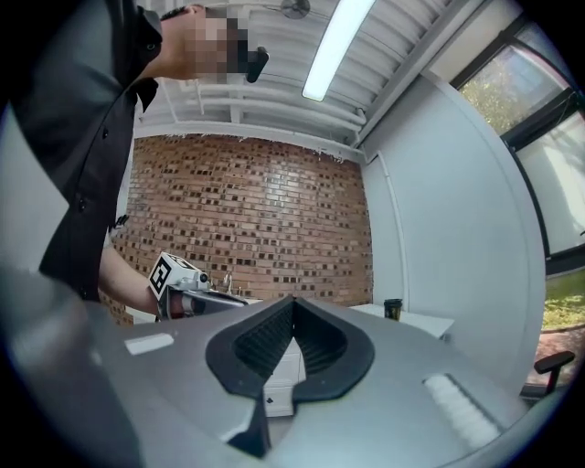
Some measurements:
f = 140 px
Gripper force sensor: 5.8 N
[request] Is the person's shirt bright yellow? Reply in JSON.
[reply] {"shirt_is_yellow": false, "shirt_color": "black"}
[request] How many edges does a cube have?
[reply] A cube has 12 edges.
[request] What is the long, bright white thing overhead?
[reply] A ceiling light
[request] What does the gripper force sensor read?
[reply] The gripper force sensor reads 5.8 N.
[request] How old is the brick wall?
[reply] Can't tell from the photo
[request] Of the two, point (x=172, y=282) and point (x=387, y=144), which one is farther back?
[reply] Point (x=387, y=144)
[request] What depth would a depth sensor at the camera report for the spot at (x=393, y=309)?
[reply] About 50.5 centimetres
